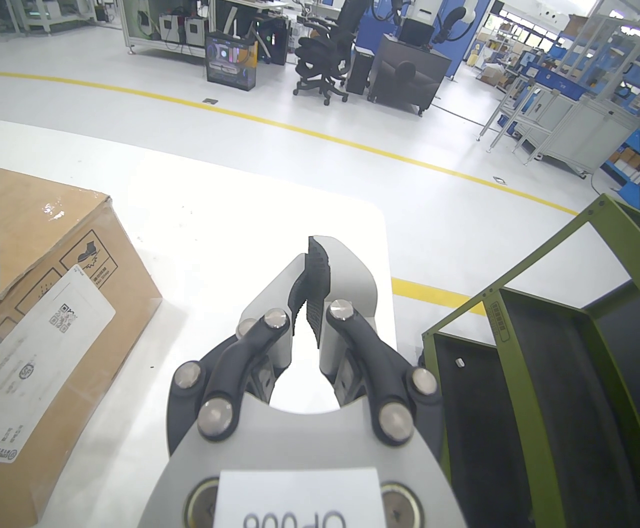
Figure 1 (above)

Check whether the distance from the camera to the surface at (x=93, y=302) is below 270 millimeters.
Yep
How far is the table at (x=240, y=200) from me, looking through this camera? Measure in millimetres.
Around 457 millimeters
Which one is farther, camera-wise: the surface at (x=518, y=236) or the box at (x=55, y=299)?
The surface at (x=518, y=236)
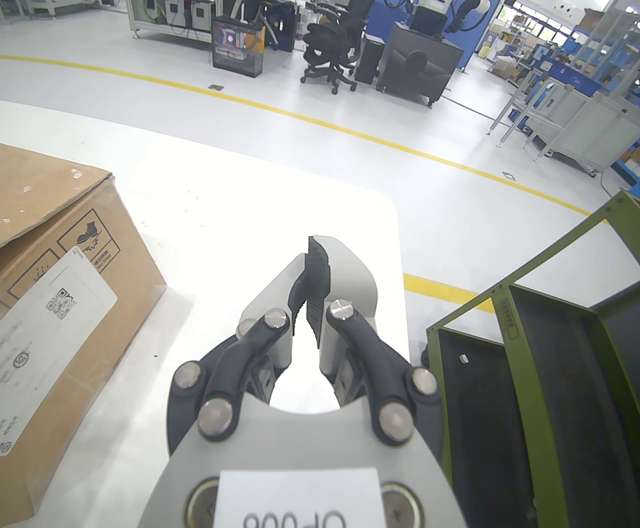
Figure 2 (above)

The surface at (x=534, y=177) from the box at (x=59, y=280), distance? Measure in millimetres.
Around 3378 millimeters
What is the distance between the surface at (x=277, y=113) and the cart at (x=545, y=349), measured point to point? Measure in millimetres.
Around 2177 millimeters
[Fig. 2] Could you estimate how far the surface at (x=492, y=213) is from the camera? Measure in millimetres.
Around 1690 millimeters
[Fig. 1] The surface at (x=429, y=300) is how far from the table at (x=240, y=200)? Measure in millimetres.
Around 1053 millimeters
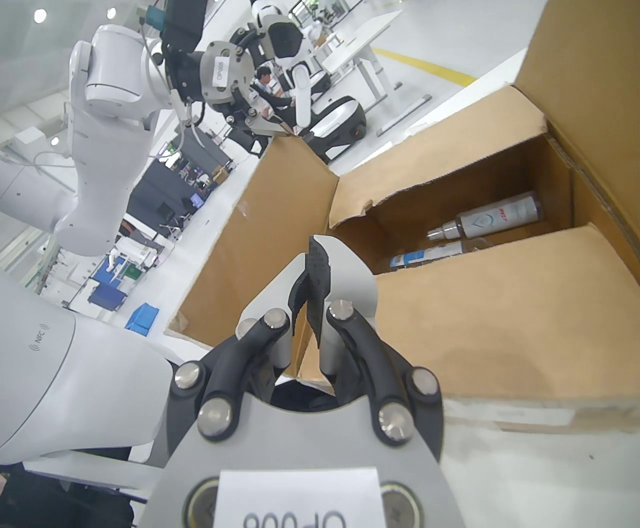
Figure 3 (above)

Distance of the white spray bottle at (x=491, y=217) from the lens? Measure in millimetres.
Around 295 millimeters
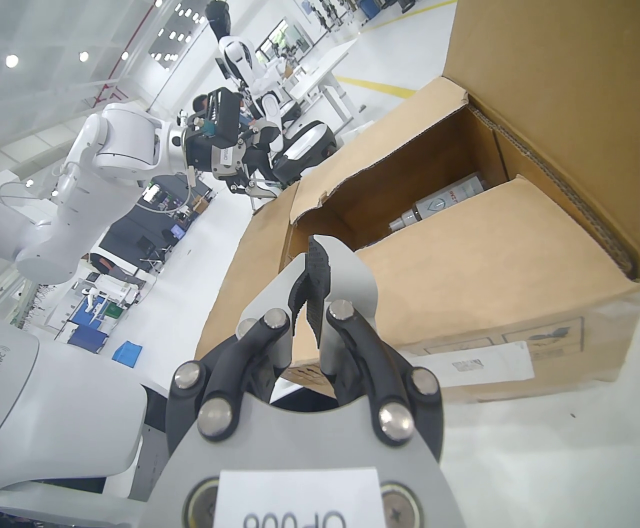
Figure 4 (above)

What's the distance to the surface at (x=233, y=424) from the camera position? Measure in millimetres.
Around 55 millimeters
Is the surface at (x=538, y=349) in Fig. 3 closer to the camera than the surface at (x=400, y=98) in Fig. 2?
Yep
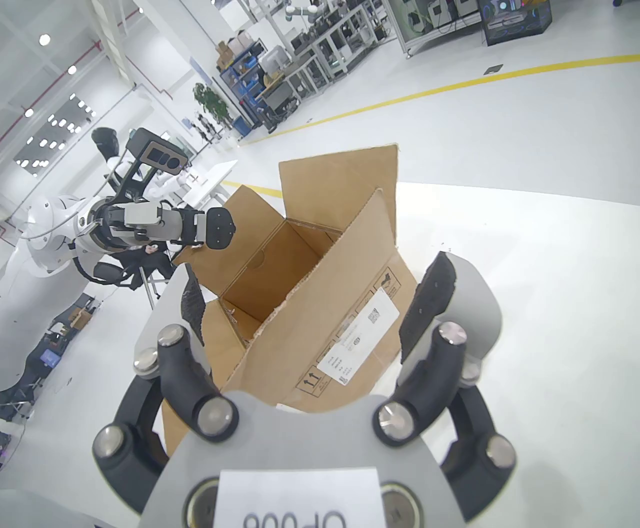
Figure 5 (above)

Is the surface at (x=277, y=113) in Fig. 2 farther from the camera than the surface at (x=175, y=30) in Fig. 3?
Yep
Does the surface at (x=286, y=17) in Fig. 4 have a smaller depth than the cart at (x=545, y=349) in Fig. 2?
Nope
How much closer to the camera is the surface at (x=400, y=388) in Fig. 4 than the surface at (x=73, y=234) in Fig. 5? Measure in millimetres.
233 millimeters
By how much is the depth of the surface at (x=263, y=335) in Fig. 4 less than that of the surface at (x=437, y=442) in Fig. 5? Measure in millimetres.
204 millimeters
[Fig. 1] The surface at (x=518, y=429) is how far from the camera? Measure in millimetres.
Around 466 millimeters
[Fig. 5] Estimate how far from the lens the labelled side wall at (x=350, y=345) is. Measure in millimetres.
Around 305 millimeters
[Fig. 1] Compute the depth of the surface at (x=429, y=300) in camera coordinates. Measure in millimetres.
Around 1151 millimeters
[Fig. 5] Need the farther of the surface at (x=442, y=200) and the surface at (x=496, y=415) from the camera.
The surface at (x=442, y=200)
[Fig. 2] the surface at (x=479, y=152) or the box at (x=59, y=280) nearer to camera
The box at (x=59, y=280)
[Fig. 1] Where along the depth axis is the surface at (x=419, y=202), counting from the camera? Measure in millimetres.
Around 1683 millimeters
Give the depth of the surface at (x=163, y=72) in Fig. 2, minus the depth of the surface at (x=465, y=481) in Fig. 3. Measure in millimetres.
1882 millimeters
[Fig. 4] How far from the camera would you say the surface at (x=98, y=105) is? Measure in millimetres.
Around 5296 millimeters
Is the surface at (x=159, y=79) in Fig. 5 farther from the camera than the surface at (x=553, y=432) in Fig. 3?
Yep
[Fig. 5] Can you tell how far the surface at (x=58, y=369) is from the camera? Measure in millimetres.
Around 3543 millimeters
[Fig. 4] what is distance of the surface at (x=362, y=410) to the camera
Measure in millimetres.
Around 60 millimeters
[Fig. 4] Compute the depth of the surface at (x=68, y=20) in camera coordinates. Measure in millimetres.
Around 3466 millimeters
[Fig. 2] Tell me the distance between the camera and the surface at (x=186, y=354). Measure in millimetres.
Around 257 millimeters
